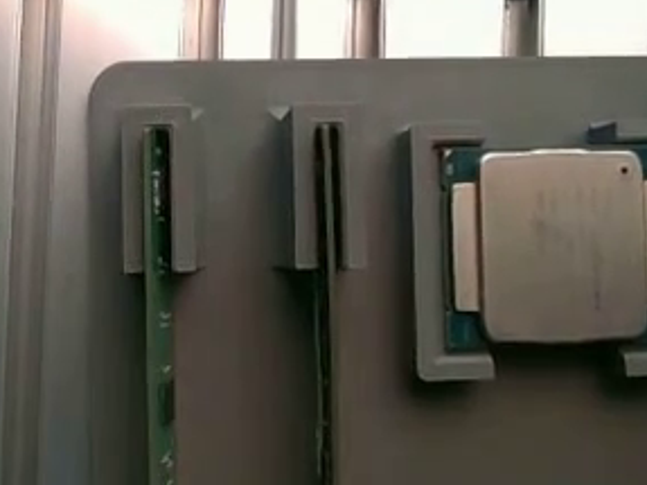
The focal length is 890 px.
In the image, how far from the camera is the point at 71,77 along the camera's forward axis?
21.0 cm

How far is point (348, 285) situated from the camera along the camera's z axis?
21.3 cm

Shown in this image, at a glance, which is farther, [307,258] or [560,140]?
[560,140]

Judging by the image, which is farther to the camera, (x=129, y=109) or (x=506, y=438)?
(x=506, y=438)

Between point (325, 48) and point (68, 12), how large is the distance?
6.4 centimetres

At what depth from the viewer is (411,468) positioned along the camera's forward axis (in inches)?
8.46

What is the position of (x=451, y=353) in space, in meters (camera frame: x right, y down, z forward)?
(0.028, 0.025, 0.207)

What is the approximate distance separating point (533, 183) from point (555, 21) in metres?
0.050

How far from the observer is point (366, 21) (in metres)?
0.227

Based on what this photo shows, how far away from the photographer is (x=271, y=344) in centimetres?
21.0

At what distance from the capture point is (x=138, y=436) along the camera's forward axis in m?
0.209

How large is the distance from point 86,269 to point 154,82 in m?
0.048

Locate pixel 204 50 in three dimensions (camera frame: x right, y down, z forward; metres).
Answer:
(-0.030, -0.048, 0.220)

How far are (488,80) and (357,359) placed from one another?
0.244 feet

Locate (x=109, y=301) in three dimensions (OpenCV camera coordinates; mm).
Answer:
(-51, 14, 208)

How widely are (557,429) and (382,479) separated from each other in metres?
0.044

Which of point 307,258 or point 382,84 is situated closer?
point 307,258

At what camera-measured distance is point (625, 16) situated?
0.235 m

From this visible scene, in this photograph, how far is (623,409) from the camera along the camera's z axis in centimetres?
22.5

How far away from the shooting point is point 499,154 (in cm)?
20.6
